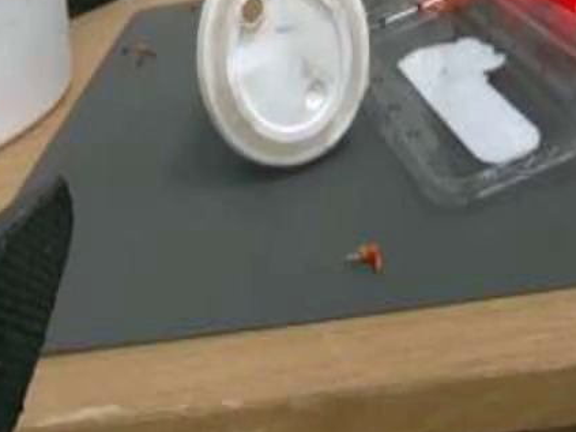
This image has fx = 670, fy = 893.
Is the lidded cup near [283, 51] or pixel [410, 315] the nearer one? Pixel [410, 315] is in front.
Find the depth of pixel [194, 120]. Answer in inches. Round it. Looks like 17 in.
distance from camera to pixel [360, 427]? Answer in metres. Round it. It's roughly 0.24 m from the lens.
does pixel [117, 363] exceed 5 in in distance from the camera Yep
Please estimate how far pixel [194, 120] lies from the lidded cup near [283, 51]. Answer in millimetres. Close to 111 mm.
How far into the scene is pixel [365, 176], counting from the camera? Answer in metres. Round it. 0.34 m from the camera.
